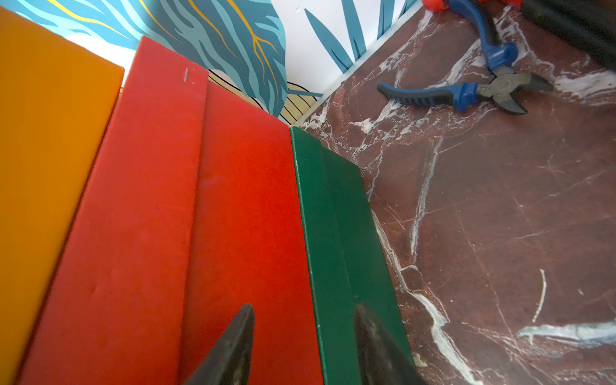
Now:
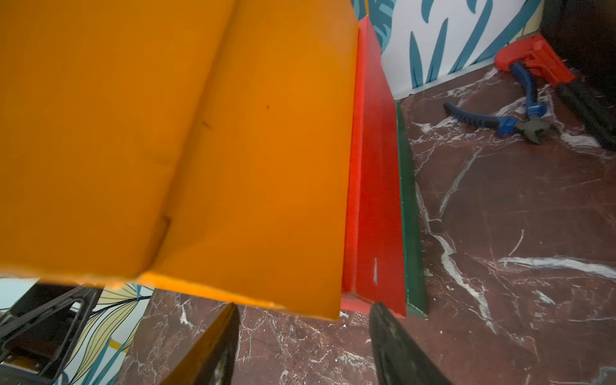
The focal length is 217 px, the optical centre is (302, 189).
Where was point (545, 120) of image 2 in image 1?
[521, 67]
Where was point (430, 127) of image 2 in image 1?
[371, 123]
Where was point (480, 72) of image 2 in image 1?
[412, 22]
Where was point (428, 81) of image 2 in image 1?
[358, 57]
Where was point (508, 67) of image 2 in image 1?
[444, 3]
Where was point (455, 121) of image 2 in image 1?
[398, 106]
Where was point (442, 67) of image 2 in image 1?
[367, 34]
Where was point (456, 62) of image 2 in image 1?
[380, 19]
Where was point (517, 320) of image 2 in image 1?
out of view
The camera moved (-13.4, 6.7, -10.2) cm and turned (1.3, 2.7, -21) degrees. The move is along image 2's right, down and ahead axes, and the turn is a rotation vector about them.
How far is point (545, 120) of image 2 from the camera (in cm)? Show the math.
In image 1: (521, 67)
Lens distortion: small, but non-square pixels can throw off triangulation
Estimated depth ~ 29.8 cm
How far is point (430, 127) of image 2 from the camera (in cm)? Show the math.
In image 1: (371, 123)
Lens distortion: small
With the camera's turn undone = (371, 123) rotated by (-1.3, -2.7, 21) degrees = (377, 156)
Shift in x = 377 - 430 = -53 px
Pixels from centre = 377 - 302 = 75 px
Depth = (focal length * move right - pixels from centre * move ahead) / shift = (217 * (-13.4) - 75 * (-10.2)) / (-53) = (-2907.8 - (-765)) / (-53) = -2142.8 / (-53) = 40.4 cm
